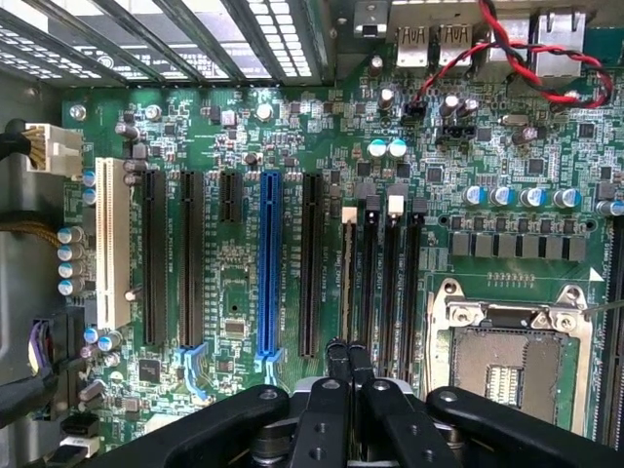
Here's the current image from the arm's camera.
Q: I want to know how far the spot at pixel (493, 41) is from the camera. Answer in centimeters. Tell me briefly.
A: Maybe 14.8 cm.
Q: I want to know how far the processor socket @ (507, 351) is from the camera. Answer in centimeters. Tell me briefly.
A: Maybe 18.3 cm.
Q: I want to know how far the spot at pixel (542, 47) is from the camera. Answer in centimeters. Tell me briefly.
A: Maybe 14.5 cm.
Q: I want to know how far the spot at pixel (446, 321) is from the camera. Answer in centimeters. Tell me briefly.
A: Maybe 18.5 cm.
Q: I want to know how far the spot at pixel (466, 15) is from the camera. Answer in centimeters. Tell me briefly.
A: Maybe 15.1 cm.
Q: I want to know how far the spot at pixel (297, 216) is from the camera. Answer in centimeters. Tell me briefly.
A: Maybe 19.2 cm.
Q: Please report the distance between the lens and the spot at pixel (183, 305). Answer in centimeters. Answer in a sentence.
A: I'd say 19.6 cm.
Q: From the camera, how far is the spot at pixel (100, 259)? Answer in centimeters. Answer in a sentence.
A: That's 18.9 cm.
